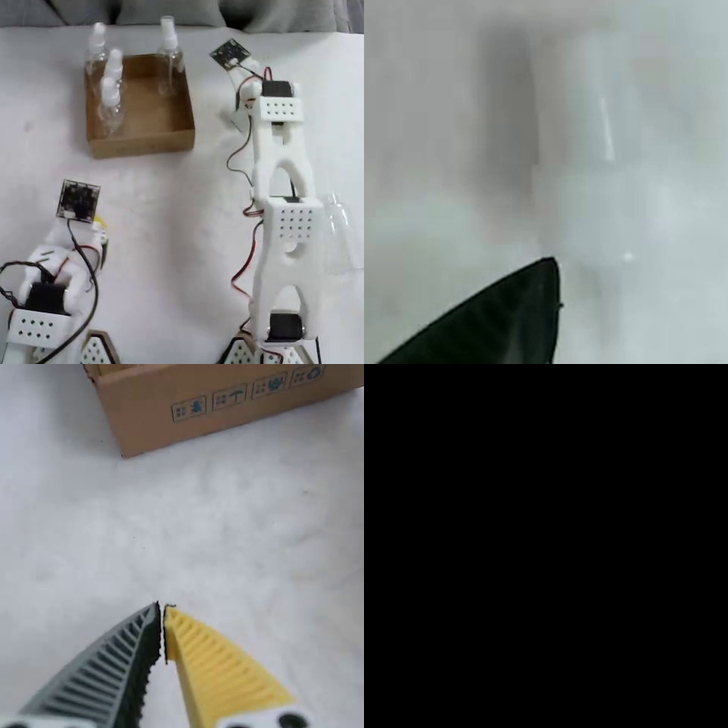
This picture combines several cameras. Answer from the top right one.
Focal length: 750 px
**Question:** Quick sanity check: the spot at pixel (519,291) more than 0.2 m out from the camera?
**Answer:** no

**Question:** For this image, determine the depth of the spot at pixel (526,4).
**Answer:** 0.159 m

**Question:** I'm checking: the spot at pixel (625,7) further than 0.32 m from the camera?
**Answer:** no

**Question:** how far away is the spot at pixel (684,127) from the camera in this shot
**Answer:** 0.168 m

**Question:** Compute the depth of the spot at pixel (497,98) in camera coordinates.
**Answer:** 0.160 m

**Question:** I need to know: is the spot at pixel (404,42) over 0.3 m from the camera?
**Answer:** no

